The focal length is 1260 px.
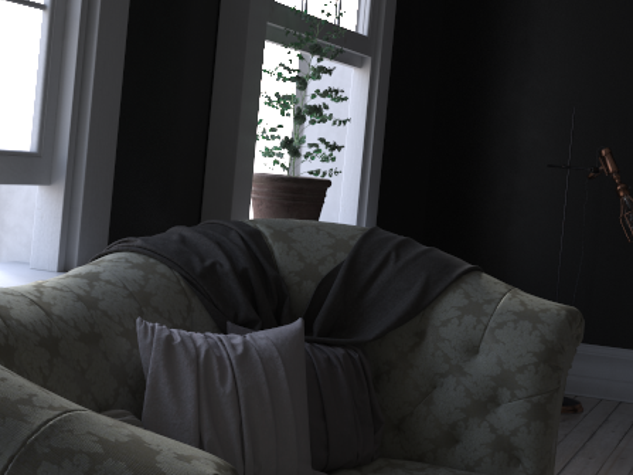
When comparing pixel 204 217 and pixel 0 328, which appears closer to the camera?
pixel 0 328

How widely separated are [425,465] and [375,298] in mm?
545

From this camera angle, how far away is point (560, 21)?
7864mm

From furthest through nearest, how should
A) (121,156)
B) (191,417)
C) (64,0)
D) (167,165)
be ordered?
(167,165)
(121,156)
(64,0)
(191,417)

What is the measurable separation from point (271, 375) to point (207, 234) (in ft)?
2.23

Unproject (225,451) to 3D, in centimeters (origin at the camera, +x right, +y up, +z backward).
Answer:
(-23, -54, -327)

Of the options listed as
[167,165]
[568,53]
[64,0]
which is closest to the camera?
[64,0]

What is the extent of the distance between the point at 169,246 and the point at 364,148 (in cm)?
300

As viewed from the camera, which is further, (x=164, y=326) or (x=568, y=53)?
(x=568, y=53)

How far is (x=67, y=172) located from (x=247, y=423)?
1215 millimetres

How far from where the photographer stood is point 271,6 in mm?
5372

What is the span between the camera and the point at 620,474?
5828 millimetres

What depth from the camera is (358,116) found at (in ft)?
21.8

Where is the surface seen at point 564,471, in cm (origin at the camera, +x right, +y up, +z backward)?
(115, -109, -581)

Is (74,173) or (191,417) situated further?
(74,173)

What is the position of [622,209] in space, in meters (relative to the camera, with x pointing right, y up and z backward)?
(1.74, 0.16, -7.01)

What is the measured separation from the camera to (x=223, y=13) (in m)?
5.16

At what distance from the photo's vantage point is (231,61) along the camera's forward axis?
16.9 feet

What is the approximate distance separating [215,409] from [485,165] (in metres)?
5.04

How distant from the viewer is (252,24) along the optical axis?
5.15 metres

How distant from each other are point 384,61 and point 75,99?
2.92 m

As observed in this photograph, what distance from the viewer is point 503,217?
803 cm

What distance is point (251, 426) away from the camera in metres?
3.31
